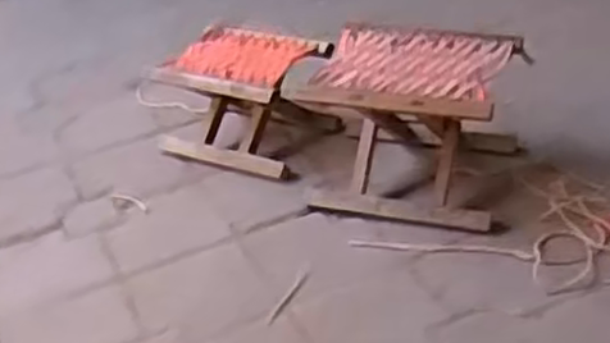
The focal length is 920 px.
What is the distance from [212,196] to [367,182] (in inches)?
11.12

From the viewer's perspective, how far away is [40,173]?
1.79m

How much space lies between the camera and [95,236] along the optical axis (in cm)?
160.5

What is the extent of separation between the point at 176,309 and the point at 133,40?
1074mm

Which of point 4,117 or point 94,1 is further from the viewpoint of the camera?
point 94,1

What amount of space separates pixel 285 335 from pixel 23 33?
139.5 centimetres

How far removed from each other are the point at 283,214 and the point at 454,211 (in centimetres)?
29.7

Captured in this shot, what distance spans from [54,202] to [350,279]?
0.61 m

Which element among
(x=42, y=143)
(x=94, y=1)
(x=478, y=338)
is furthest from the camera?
(x=94, y=1)

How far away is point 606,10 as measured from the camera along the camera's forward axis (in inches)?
94.05

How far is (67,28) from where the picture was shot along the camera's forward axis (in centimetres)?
238.4

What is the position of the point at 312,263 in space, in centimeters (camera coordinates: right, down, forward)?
(1.1, 14.7, 147.1)

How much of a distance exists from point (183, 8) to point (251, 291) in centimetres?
122.4

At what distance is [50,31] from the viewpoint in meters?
2.38

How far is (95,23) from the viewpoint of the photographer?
240.4 centimetres

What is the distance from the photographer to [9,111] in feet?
6.66

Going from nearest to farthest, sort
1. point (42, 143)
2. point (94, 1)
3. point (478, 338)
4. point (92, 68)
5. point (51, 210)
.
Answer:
point (478, 338), point (51, 210), point (42, 143), point (92, 68), point (94, 1)

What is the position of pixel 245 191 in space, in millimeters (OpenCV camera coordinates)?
(-108, 36, 1662)

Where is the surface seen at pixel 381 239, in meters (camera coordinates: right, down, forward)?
(0.125, 0.113, 1.505)

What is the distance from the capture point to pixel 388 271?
143.4 cm

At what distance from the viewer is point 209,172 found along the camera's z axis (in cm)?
171.8

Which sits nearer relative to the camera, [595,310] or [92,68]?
[595,310]

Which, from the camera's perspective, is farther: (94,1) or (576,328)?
(94,1)
